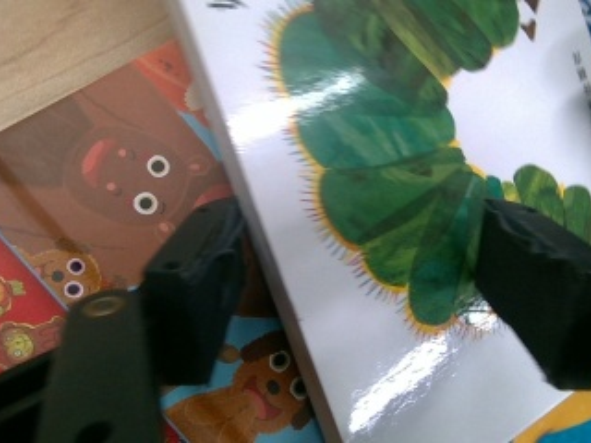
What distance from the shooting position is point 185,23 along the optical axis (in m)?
0.089

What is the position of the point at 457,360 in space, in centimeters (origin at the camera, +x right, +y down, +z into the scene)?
(4.1, 3.6, 9.9)

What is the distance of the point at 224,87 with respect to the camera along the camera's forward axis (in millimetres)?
89

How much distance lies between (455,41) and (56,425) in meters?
0.120

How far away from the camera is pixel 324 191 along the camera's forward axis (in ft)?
0.305

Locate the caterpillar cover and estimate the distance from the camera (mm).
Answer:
[392, 139], 99 mm

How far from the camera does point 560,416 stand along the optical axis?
13.0 cm

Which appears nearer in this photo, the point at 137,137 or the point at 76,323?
the point at 76,323

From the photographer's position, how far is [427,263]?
99mm

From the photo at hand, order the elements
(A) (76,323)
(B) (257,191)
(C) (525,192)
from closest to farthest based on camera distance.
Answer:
(A) (76,323), (B) (257,191), (C) (525,192)

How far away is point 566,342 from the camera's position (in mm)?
64

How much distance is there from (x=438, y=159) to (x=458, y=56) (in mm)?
31

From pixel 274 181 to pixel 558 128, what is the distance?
0.301 ft

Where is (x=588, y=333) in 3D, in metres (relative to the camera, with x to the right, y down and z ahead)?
(0.048, 0.018, 0.062)

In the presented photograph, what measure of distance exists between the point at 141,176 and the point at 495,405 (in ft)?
0.358

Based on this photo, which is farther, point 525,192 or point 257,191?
point 525,192

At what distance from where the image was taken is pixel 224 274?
75 mm

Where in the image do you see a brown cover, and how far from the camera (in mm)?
(104, 185), 99 mm

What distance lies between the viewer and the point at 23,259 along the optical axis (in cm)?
9.3
